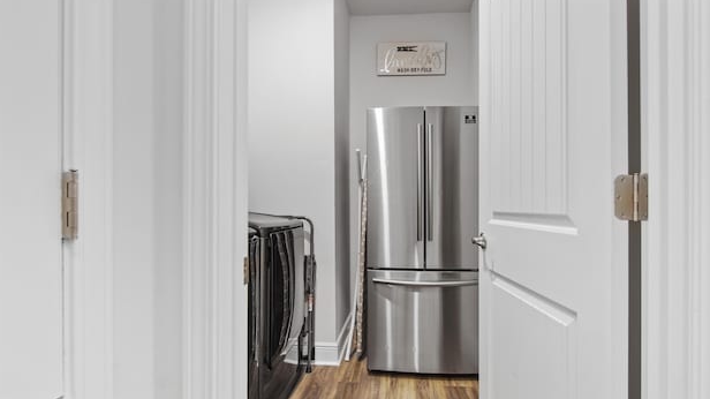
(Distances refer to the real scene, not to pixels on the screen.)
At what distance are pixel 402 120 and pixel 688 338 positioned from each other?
8.52ft

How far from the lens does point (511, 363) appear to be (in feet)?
4.97

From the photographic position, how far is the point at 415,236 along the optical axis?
3.24 meters

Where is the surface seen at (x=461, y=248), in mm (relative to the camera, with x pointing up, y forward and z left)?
(-316, 3228, -687)

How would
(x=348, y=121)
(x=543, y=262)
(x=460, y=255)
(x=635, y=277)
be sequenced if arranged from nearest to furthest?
(x=635, y=277), (x=543, y=262), (x=460, y=255), (x=348, y=121)

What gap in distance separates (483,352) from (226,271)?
1.25m

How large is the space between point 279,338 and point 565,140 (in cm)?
177

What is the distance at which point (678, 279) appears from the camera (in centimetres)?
77

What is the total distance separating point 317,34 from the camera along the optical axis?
332cm

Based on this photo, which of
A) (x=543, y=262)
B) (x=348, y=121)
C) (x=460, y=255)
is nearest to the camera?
(x=543, y=262)

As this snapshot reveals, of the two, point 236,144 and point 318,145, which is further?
point 318,145

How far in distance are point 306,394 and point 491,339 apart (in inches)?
55.6

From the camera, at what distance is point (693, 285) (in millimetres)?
742

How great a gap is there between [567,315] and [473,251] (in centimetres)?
212

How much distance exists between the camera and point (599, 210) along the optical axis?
981 mm

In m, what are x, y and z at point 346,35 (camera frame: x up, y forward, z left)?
(1.30, 3.97, 0.07)

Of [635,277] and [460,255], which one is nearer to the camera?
[635,277]

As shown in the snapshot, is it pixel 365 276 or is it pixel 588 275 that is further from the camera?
pixel 365 276

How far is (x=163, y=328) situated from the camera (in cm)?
88

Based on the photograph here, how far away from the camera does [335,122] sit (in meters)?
3.39

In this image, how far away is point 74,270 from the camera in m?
0.67

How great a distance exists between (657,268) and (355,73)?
3.60 metres

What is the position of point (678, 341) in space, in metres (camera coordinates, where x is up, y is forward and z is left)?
(-0.22, 0.77, -0.50)
